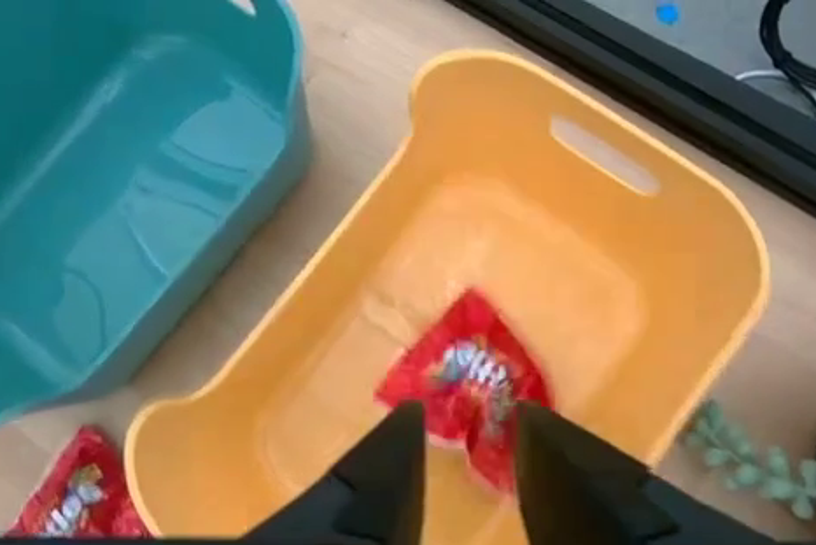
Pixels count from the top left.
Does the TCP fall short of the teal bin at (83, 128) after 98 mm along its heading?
yes
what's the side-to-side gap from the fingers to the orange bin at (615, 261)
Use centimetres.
right by 8.0 cm
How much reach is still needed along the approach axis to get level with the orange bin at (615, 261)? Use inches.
about 6.0 in
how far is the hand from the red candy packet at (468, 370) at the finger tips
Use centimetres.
about 12.9 cm
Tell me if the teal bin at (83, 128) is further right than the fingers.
no
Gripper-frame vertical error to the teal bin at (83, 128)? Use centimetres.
up by 4.6 cm
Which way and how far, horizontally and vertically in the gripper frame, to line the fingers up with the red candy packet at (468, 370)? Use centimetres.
right by 1.2 cm; down by 4.8 cm
